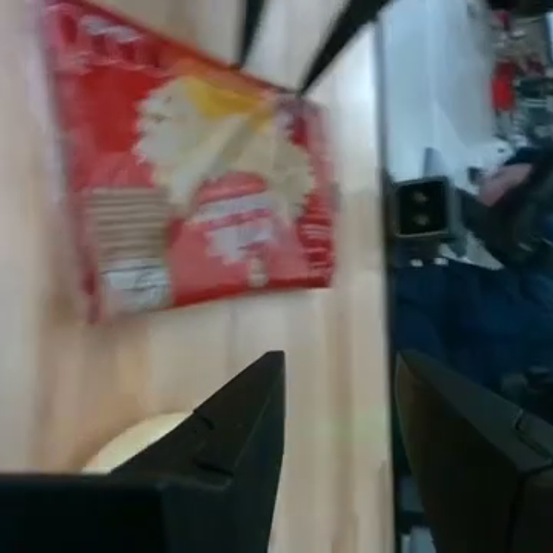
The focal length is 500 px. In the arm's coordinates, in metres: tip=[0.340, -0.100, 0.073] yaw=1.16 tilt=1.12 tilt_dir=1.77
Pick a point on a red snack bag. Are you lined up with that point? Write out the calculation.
Red snack bag: at (197, 194)
Spot straight below the gripper: (85, 370)
Error right in the picture ≈ 0.029 m
Error up in the picture ≈ 0.063 m
Picture right, in the arm's axes = (cos(yaw), sin(yaw)) = (cos(1.16), sin(1.16)) = (0.399, 0.917)
Picture up, in the arm's axes = (-sin(yaw), cos(yaw)) = (-0.917, 0.399)
Move = error right × picture right + error up × picture up = 0.029 × (0.399, 0.917) + 0.063 × (-0.917, 0.399) = (-0.046, 0.052) m
New position = tip + move = (0.340, -0.100) + (-0.046, 0.052) = (0.294, -0.048) m
Length of the move = √((-0.046)² + 0.052²) = 0.069 m
Lined up (within 0.02 m)? 0.069 ≥ 0.02, so no
